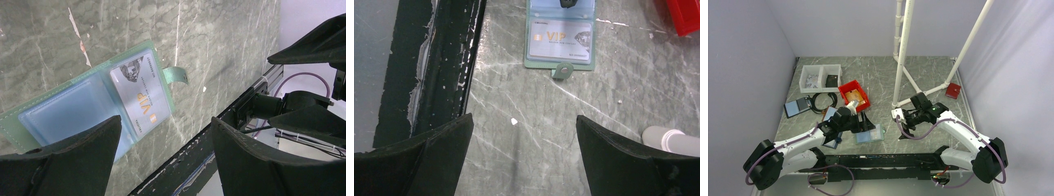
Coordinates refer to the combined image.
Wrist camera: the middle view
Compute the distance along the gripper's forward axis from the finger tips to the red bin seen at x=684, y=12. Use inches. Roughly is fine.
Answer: 6
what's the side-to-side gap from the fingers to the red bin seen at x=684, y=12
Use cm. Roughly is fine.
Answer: right by 21
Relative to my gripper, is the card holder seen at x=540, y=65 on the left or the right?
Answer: right
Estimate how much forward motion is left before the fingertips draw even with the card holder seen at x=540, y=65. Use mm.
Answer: 120
